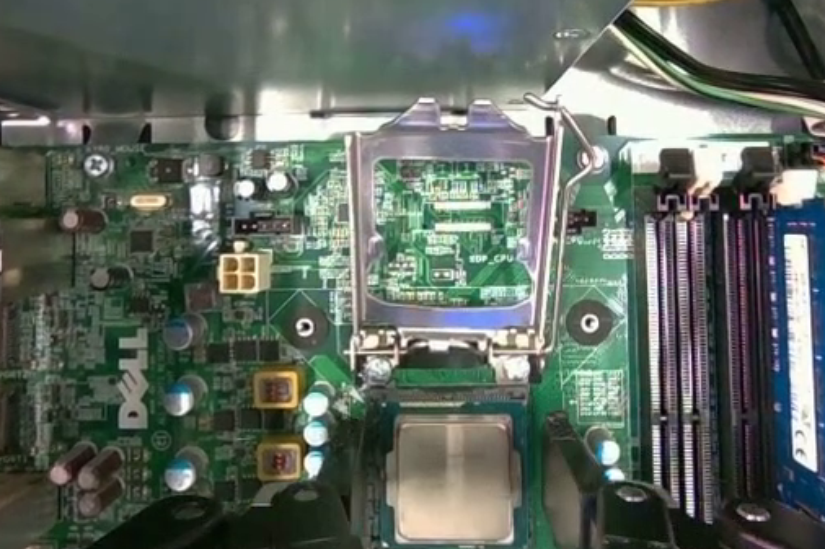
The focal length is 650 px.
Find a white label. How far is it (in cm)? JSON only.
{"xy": [798, 246], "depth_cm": 15.0}
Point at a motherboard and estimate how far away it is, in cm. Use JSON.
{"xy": [276, 308], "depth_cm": 17.2}
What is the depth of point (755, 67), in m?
0.183
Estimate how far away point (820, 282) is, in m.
0.142
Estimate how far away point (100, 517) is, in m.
0.169
